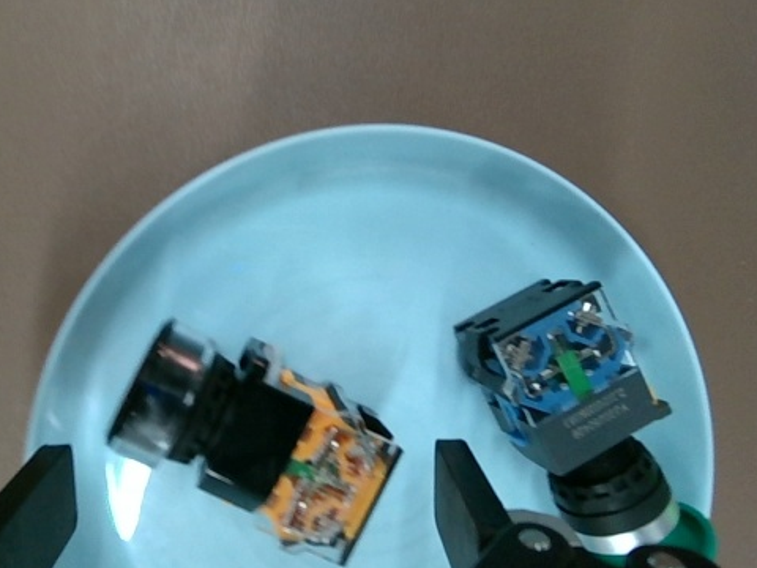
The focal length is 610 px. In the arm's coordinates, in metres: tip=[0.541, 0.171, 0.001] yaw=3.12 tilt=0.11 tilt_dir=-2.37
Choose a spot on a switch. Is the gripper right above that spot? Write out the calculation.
Switch: at (261, 445)
Where the gripper would land: (258, 455)
Gap right in the picture ≈ 0.001 m
Gap up in the picture ≈ 0.008 m
Picture right, in the arm's axes = (cos(yaw), sin(yaw)) = (cos(3.12), sin(3.12)) = (-1.000, 0.022)
Picture up, in the arm's axes = (-sin(yaw), cos(yaw)) = (-0.022, -1.000)
Move = gap right × picture right + gap up × picture up = 0.001 × (-1.000, 0.022) + 0.008 × (-0.022, -1.000) = (-0.001, -0.008) m
Goal = tip + move = (0.541, 0.171) + (-0.001, -0.008) = (0.540, 0.163) m
Distance to move = √((-0.001)² + (-0.008)²) = 0.008 m
Lined up (within 0.02 m)? 0.008 < 0.02, so yes
